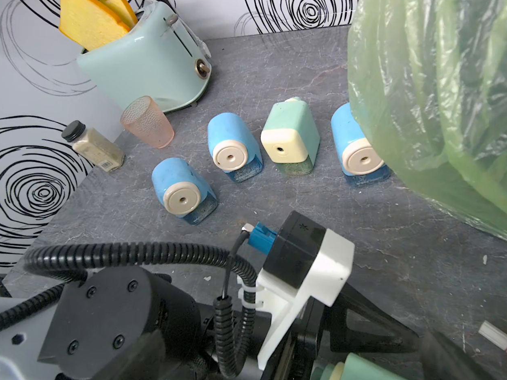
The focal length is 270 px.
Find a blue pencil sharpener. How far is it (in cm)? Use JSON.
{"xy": [234, 148], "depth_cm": 37.3}
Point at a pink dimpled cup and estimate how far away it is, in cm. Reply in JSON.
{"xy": [142, 119], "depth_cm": 51.0}
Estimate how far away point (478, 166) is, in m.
0.120
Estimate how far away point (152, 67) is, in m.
0.525
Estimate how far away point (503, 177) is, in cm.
11.8
